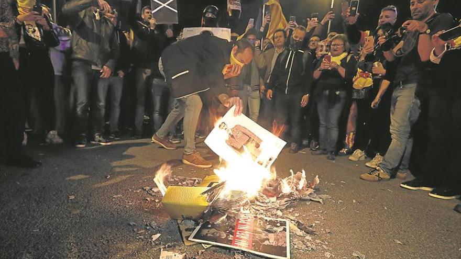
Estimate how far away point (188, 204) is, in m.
2.078
